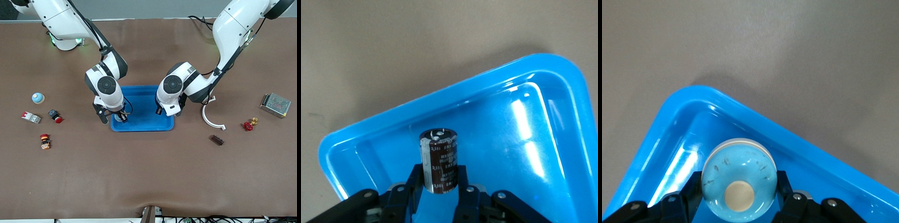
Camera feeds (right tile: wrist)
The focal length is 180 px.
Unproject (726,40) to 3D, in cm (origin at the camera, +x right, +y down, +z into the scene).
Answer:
(-2.3, -7.0, 17.8)

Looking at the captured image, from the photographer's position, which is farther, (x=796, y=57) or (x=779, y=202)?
(x=796, y=57)

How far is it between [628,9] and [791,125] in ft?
0.64

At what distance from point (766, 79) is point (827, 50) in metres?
0.07

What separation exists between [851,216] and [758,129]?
0.285 ft

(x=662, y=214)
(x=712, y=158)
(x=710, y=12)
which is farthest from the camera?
(x=710, y=12)

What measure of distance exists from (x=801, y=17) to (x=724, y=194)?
0.17 metres

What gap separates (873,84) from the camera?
7.34 inches

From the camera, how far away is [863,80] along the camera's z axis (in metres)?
0.19

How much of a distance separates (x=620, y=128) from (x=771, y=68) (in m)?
0.17

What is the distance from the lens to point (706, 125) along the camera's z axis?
0.594 feet

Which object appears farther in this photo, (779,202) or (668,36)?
(668,36)

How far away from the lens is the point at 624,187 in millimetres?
150

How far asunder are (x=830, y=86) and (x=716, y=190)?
14.6cm

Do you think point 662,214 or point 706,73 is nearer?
point 662,214

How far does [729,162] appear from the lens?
124 millimetres

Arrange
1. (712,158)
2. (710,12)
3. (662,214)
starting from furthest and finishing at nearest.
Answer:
(710,12) > (712,158) > (662,214)

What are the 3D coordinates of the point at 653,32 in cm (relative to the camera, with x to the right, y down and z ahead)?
(-9.4, -7.7, 17.5)

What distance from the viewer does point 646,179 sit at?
156 mm

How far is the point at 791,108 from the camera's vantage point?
0.19 metres

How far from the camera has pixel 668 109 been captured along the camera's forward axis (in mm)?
147

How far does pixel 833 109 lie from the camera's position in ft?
0.62

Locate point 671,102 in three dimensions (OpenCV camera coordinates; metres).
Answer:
(-0.064, -0.008, 0.147)
